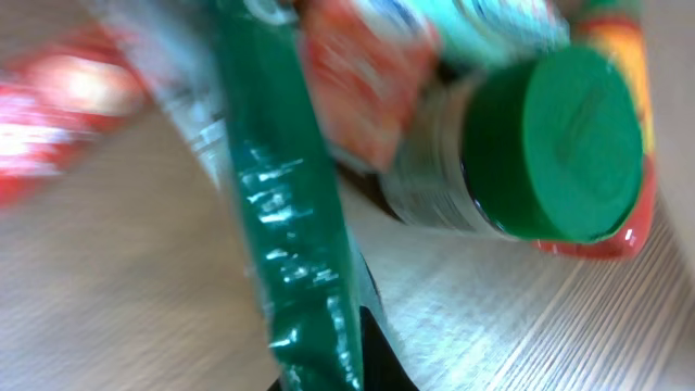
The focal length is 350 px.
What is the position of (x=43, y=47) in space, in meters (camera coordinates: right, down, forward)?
(-0.104, -0.051, 0.121)

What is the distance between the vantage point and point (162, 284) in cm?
13.5

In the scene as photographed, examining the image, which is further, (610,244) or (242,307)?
(610,244)

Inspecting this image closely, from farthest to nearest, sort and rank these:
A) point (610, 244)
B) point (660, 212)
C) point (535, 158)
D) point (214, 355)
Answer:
point (660, 212), point (610, 244), point (214, 355), point (535, 158)

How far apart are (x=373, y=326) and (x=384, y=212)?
10.4cm

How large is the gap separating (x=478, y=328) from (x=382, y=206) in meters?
0.097

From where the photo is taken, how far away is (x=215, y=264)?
5.66 inches

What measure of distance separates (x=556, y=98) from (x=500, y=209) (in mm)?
41

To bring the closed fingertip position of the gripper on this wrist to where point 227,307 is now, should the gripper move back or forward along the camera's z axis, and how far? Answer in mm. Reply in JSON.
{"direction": "forward", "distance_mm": 51}

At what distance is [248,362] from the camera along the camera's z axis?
148mm

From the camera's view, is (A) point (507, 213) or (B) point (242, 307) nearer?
(A) point (507, 213)

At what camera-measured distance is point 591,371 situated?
253 mm

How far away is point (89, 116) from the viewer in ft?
0.391

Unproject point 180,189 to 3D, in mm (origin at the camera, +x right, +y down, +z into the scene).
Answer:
(-65, -2, 139)

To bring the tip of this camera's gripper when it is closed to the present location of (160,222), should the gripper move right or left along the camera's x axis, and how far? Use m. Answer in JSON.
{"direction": "left", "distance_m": 0.071}

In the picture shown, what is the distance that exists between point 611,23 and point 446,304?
0.192 m

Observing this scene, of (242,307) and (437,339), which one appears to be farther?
(437,339)

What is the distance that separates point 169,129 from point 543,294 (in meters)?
0.241

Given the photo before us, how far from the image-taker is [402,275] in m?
0.184

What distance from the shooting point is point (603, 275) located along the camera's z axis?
26.4 cm

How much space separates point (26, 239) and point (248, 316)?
0.269ft

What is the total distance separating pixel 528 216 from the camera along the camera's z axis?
11.7 centimetres

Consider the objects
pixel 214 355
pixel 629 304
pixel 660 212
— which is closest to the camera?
pixel 214 355

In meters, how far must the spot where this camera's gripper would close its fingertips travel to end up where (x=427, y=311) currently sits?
0.110

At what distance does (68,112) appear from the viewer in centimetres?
11.6

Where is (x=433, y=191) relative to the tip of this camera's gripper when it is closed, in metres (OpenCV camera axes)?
(0.037, -0.036, 0.051)

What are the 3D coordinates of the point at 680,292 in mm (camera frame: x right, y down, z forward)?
(300, 88, 312)
